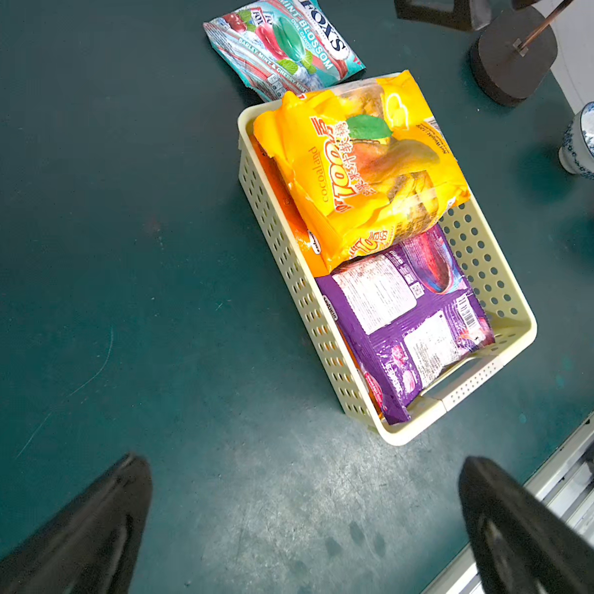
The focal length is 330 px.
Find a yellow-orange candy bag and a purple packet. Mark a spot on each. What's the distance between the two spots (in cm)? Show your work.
Yellow-orange candy bag: pixel (358, 149), depth: about 27.4 cm
Purple packet: pixel (401, 300), depth: about 30.0 cm
Offset across the image: about 12.4 cm
Depth offset = 30.0 - 27.4 = 2.6 cm
Total distance = sqrt(offset across the image^2 + depth offset^2) = sqrt(12.4^2 + 2.6^2) = 12.7 cm
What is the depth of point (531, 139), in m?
0.521
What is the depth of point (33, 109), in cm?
30.5
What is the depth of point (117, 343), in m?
0.289
